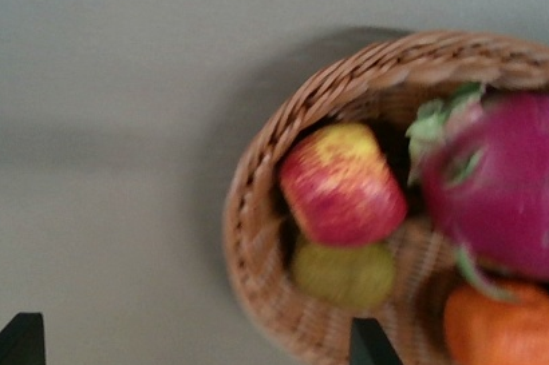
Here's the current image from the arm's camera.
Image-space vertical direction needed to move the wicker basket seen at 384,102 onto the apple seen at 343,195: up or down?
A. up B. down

B

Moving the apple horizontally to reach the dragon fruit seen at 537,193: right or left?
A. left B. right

B

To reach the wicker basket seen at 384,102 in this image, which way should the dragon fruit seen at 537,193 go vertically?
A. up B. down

A

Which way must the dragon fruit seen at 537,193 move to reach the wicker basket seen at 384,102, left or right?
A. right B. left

B

